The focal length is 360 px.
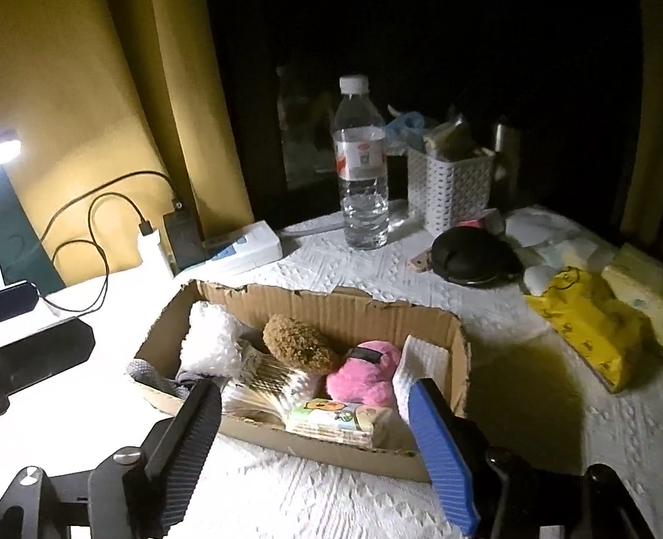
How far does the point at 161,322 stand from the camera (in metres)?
0.305

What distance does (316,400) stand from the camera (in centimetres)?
26.3

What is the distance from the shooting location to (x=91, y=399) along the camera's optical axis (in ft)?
0.990

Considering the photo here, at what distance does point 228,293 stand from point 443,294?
236 mm

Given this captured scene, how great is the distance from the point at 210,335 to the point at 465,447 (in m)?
0.244

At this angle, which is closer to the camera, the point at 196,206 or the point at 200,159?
the point at 200,159

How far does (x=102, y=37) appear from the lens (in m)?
0.258

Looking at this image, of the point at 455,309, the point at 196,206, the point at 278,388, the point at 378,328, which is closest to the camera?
the point at 278,388

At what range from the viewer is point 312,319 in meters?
0.328

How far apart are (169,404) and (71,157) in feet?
1.007

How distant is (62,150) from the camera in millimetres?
320

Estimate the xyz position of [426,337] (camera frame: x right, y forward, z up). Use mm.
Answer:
(82, 301, -57)

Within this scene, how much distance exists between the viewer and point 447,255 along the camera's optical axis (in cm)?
39.1

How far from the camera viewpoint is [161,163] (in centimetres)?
38.8

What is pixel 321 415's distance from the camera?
0.766ft

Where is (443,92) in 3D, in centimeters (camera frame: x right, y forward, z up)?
(17.3, 49.4, 27.3)

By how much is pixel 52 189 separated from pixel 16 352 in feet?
1.243

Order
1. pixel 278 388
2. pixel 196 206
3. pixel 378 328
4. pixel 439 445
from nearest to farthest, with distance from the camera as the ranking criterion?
pixel 439 445, pixel 278 388, pixel 378 328, pixel 196 206

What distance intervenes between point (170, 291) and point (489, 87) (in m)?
0.584

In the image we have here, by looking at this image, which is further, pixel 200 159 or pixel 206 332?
pixel 200 159

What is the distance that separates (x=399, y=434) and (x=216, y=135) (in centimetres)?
36.6

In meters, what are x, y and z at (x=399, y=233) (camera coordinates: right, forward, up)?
(0.096, 0.511, 0.052)

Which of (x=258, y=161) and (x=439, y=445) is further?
(x=258, y=161)
